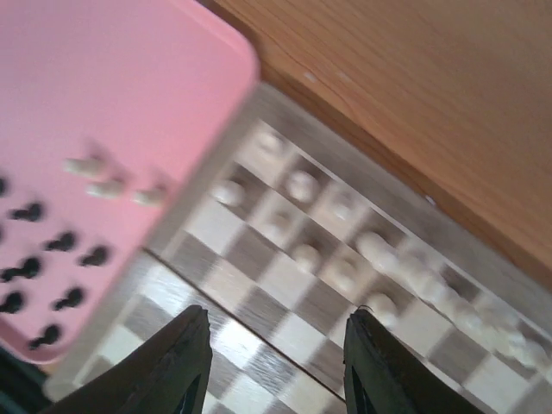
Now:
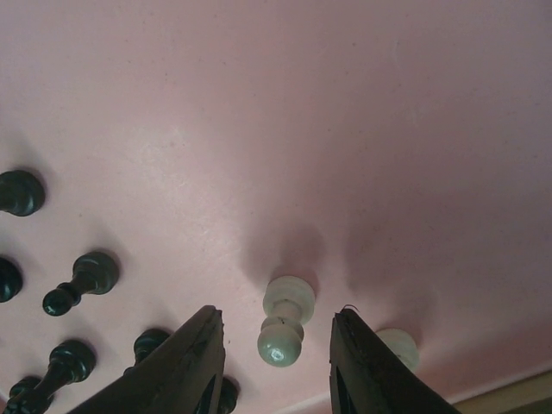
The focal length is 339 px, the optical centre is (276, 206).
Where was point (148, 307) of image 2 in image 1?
[59, 222]
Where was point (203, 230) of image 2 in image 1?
[72, 175]
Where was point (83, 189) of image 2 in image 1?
[22, 177]
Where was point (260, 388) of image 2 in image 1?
[115, 243]
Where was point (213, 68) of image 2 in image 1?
[60, 114]
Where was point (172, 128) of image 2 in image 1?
[51, 140]
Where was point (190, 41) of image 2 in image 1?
[50, 108]
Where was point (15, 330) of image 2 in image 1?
out of view
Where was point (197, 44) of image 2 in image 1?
[53, 108]
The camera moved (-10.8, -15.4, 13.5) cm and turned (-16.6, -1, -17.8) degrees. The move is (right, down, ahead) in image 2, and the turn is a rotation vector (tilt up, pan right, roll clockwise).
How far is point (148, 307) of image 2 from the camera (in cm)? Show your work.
Match in image 1: (59, 222)
Lens distortion: small
With the camera's turn undone = (59, 222) rotated by (16.6, 1, 17.8) degrees = (76, 53)
Disparity in y = 53 - 307 = -254 px
Pixels from centre = 53 - 206 = -153 px
Depth = (focal length * move down - pixels from centre * move ahead) / disparity = (339 * (-15.4) - (-153) * 13.5) / (-254) = (-5220.6 - (-2065.5)) / (-254) = -3155.1 / (-254) = 12.4 cm
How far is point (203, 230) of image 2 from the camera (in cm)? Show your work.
Match in image 1: (72, 175)
Lens distortion: small
With the camera's turn undone = (72, 175) rotated by (16.6, 1, 17.8) degrees = (97, 4)
Disparity in y = 4 - 230 = -226 px
Pixels from centre = 4 - 206 = -202 px
Depth = (focal length * move down - pixels from centre * move ahead) / disparity = (339 * (-15.4) - (-202) * 13.5) / (-226) = (-5220.6 - (-2727)) / (-226) = -2493.6 / (-226) = 11.0 cm
